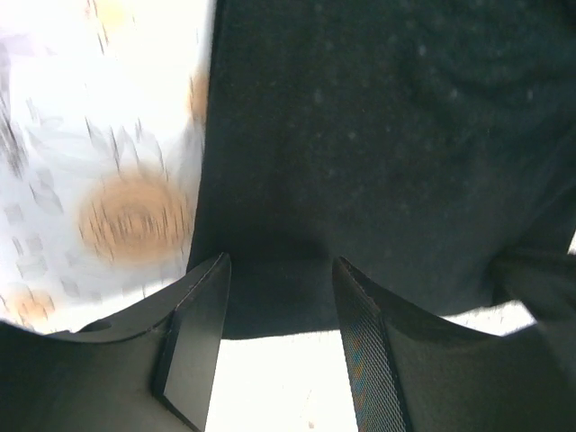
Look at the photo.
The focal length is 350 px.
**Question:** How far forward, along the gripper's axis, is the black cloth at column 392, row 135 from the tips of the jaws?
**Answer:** 42 mm

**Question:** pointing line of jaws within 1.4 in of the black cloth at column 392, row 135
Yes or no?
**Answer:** no

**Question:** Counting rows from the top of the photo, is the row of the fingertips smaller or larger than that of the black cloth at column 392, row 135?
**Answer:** larger

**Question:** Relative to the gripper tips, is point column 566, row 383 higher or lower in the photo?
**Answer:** lower

